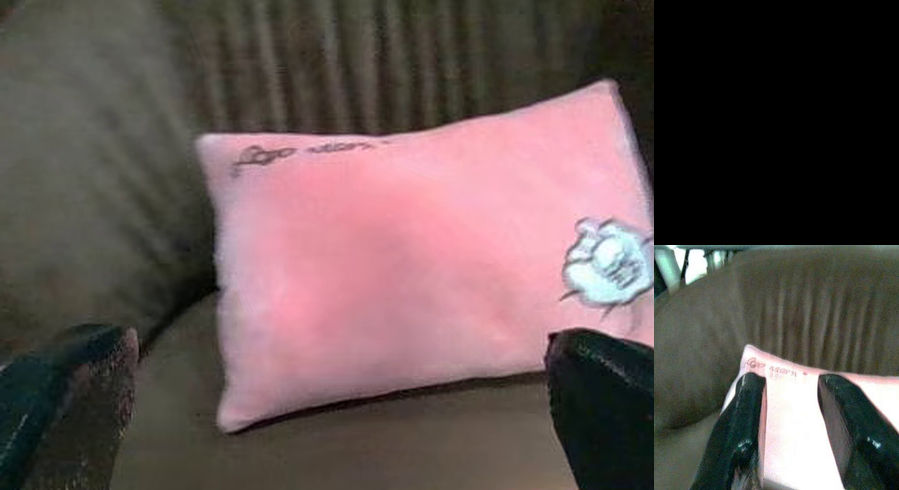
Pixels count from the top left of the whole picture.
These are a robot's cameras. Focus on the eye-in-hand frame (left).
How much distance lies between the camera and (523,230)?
1.671ft

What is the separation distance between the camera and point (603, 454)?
0.284ft

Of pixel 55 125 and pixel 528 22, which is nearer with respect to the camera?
pixel 55 125

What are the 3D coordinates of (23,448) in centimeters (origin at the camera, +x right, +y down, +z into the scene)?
(-3.1, 2.1, 6.2)

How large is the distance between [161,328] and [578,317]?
1.264ft

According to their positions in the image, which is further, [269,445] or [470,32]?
[470,32]

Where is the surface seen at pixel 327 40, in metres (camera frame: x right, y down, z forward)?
(-0.001, -0.190, 0.607)

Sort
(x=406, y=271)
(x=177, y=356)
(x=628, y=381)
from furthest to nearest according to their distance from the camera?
1. (x=177, y=356)
2. (x=406, y=271)
3. (x=628, y=381)

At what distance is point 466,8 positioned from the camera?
60.7cm

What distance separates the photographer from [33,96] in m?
0.501

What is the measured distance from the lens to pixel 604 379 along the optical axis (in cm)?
8.6

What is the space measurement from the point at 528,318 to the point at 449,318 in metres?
0.062

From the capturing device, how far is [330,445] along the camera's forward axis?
494mm

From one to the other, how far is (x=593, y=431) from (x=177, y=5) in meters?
0.568

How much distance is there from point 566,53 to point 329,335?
1.130 ft

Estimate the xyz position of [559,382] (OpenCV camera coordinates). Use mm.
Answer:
(36, 21, 99)

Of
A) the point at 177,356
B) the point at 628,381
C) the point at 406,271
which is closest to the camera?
the point at 628,381

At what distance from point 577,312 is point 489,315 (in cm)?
7.0

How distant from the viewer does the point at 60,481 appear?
0.225 feet

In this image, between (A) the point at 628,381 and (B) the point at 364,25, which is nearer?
(A) the point at 628,381

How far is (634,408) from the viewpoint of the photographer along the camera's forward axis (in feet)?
0.261

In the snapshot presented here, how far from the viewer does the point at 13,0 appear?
0.518 metres

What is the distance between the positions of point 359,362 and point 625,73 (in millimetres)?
351
